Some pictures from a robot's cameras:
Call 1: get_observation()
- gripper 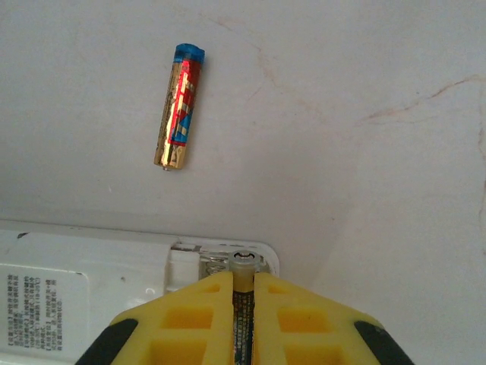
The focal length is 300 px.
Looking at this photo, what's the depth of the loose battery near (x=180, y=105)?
9.9 cm

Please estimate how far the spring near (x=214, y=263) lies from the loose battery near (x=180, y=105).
5.3 cm

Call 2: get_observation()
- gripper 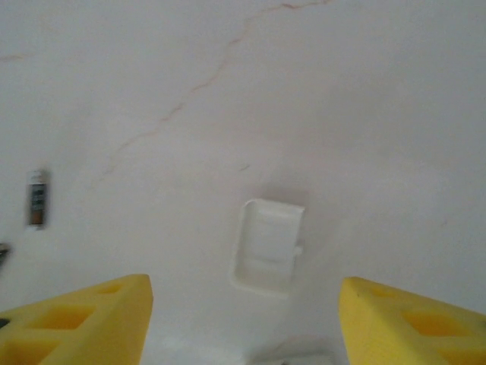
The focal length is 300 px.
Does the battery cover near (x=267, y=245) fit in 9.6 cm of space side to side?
yes

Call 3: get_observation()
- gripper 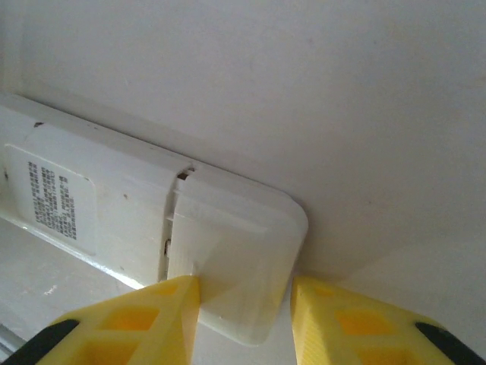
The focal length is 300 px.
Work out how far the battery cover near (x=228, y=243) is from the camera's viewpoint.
8.2 cm

